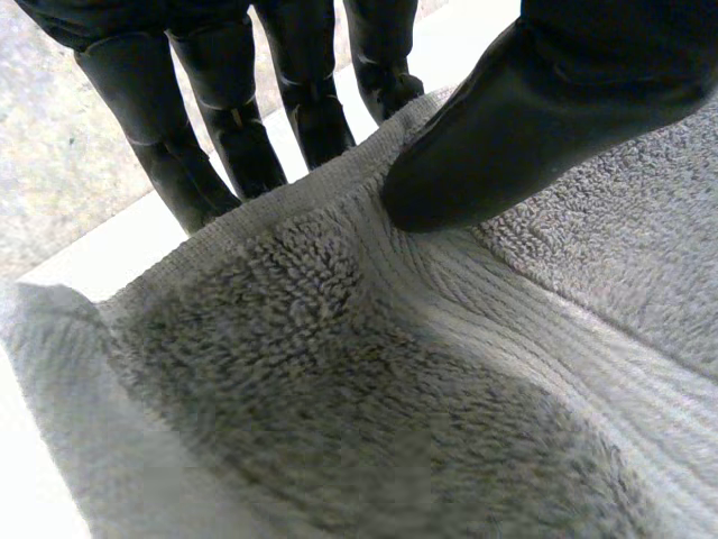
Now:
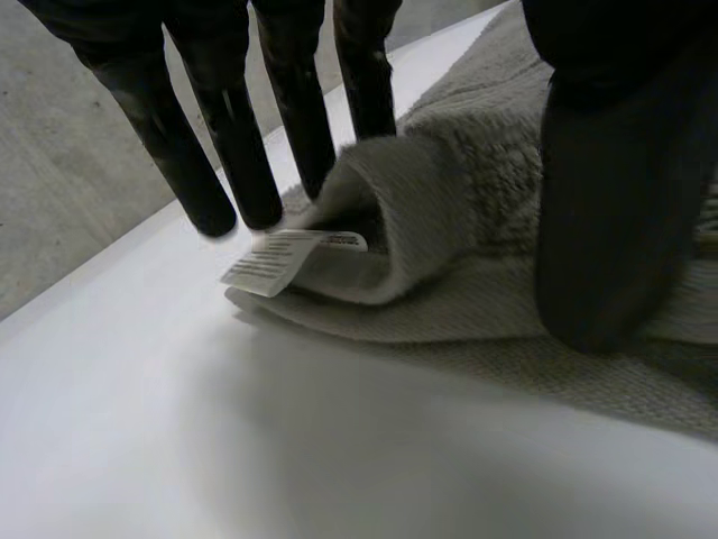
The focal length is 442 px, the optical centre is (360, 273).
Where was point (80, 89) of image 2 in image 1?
out of view
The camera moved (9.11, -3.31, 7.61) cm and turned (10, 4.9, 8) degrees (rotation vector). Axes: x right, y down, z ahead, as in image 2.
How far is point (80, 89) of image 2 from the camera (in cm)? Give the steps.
Match in image 1: out of view, so can't triangulate
Depth: about 55.0 cm
